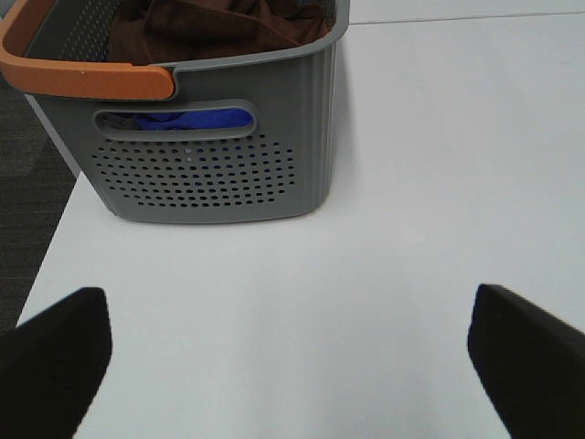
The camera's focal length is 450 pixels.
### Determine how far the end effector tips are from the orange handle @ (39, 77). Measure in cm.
Measured at the fingertips, my distance to the orange handle @ (39, 77) is 27.7cm.

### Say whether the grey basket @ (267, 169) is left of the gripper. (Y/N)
Y

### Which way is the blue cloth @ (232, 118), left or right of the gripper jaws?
The blue cloth @ (232, 118) is positioned to the gripper's left.

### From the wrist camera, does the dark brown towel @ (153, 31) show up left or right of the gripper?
The side of the gripper that the dark brown towel @ (153, 31) is on is the left.

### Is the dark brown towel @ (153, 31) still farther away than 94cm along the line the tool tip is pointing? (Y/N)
N

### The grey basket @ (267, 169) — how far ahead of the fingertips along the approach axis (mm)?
Moving straight along its axis, the tool tip reaches the level of the grey basket @ (267, 169) after 269mm.

